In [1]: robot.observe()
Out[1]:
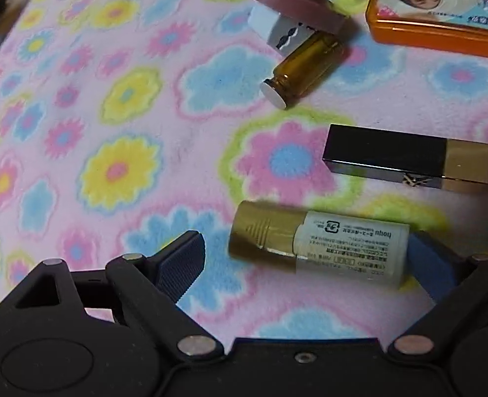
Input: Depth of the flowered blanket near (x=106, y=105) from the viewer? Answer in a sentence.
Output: Along the camera's viewing axis, the flowered blanket near (x=106, y=105) is 26.6 cm out.
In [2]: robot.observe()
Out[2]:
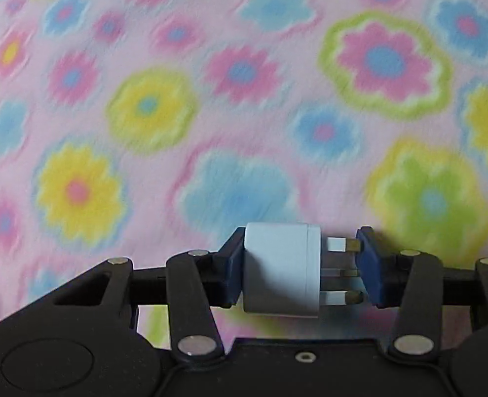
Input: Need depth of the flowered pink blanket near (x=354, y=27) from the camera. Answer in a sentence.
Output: Along the camera's viewing axis, the flowered pink blanket near (x=354, y=27) is 19.6 cm out.
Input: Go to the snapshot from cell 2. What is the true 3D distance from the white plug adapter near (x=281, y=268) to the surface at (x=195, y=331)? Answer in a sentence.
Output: The vector from the white plug adapter near (x=281, y=268) to the surface at (x=195, y=331) has a length of 6.2 cm.
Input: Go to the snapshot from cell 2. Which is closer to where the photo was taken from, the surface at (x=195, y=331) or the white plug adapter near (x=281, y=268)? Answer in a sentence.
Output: Of the two, the surface at (x=195, y=331) and the white plug adapter near (x=281, y=268), the one nearest the camera is the surface at (x=195, y=331).
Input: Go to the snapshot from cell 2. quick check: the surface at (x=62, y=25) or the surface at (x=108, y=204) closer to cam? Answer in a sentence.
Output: Between the surface at (x=62, y=25) and the surface at (x=108, y=204), the one more in the foreground is the surface at (x=108, y=204).
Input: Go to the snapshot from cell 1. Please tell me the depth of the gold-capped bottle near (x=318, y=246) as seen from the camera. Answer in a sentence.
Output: In camera coordinates, the gold-capped bottle near (x=318, y=246) has a depth of 15.9 cm.
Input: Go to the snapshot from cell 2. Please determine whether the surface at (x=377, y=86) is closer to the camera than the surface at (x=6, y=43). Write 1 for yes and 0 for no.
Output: 1
